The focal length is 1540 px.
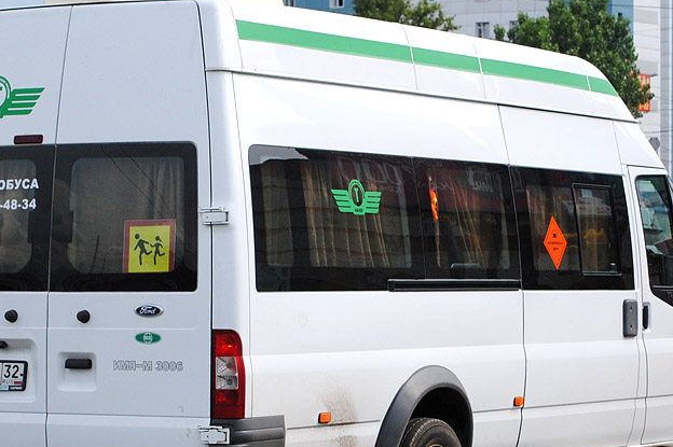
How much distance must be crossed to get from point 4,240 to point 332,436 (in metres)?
1.73

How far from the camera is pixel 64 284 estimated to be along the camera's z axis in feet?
22.3

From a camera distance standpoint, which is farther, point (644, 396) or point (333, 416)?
point (644, 396)

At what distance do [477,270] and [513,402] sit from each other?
74 cm

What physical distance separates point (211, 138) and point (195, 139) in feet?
0.24

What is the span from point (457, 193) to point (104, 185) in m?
1.99

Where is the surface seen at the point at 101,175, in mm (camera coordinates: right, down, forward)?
(-1039, -215, 6798)

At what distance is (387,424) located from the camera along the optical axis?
712cm

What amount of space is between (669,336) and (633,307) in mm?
463

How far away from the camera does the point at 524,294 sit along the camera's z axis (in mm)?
8198

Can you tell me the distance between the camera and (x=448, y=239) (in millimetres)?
7745

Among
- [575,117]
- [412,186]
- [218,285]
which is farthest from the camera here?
[575,117]

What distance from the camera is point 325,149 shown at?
23.4 feet

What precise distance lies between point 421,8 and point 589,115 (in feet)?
145

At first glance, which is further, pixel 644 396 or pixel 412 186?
pixel 644 396

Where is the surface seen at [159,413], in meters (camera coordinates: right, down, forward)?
(-0.75, 0.81, 6.51)

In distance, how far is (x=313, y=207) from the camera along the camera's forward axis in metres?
6.96

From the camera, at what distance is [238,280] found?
644cm

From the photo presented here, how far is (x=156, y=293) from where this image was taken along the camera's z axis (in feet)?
21.6

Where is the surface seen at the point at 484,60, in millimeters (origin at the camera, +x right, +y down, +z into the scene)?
(810, -890, 8411)

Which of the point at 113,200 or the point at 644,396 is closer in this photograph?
the point at 113,200

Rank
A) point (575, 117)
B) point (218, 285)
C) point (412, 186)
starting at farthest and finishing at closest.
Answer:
point (575, 117)
point (412, 186)
point (218, 285)

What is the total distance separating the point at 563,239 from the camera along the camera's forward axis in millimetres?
8640
